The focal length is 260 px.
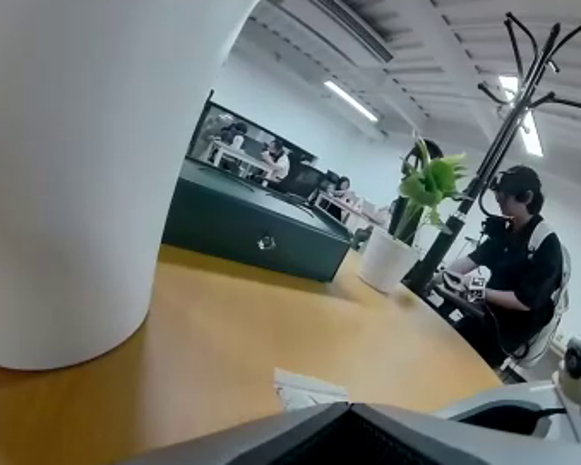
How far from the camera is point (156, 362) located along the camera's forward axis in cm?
13.8

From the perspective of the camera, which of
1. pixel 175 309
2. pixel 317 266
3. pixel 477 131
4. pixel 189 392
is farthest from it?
pixel 477 131

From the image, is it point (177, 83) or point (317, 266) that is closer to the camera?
point (177, 83)

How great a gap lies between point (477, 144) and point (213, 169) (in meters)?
4.329

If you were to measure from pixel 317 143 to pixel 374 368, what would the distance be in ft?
17.929

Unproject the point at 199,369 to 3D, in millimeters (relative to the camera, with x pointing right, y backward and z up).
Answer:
(-59, -147, -83)

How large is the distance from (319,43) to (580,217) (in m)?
4.498

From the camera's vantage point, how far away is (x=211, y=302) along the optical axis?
0.218 metres

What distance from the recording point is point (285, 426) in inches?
3.04

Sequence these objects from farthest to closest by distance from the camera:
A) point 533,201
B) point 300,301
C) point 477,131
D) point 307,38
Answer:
point 307,38, point 477,131, point 533,201, point 300,301

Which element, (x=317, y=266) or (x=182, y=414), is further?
(x=317, y=266)

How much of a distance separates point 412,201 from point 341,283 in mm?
209

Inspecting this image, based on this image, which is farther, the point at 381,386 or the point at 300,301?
the point at 300,301

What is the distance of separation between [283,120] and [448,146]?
3087mm

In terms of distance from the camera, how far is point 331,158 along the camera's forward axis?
209.40 inches

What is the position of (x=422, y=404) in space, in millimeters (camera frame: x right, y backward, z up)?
(121, -189, -162)

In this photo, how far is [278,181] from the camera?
12.023 feet

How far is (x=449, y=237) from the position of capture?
2.148 feet

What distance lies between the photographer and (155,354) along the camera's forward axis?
0.143 metres

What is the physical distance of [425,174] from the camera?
40.9cm

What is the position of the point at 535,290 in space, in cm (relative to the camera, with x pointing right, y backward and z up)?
(102.8, -77.4, -21.4)

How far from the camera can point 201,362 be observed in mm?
152

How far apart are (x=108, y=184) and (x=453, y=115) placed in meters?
4.840
